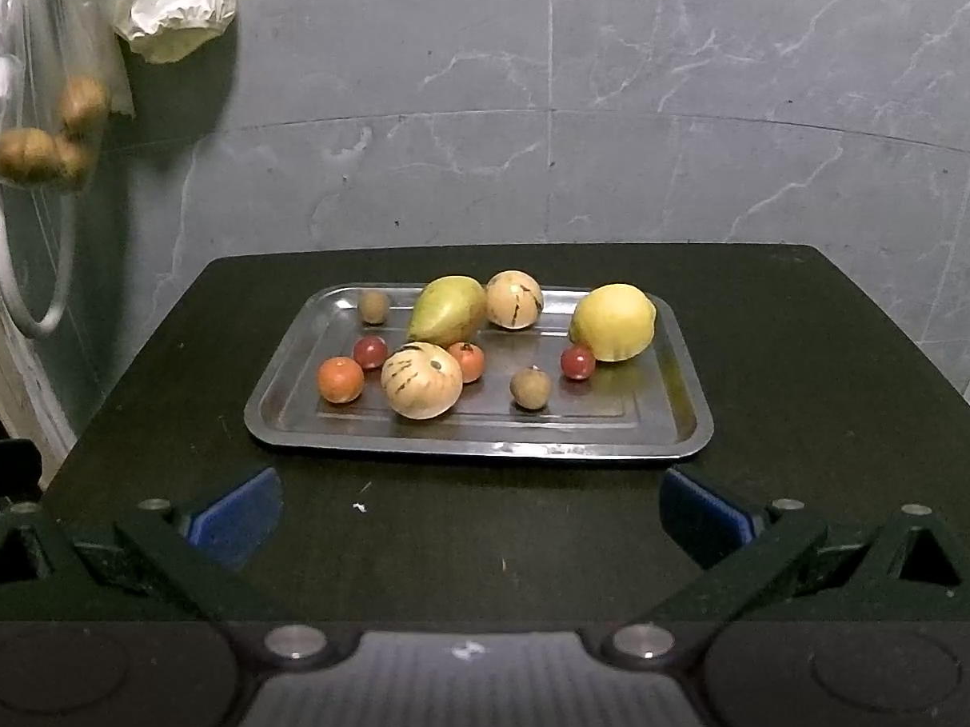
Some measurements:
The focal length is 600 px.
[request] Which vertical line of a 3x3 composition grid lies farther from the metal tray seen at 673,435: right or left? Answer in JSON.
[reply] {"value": "left"}
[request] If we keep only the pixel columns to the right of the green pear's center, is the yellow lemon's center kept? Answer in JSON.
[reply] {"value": "yes"}
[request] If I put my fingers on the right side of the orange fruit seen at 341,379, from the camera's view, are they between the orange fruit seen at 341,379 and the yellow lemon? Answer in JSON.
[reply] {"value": "yes"}
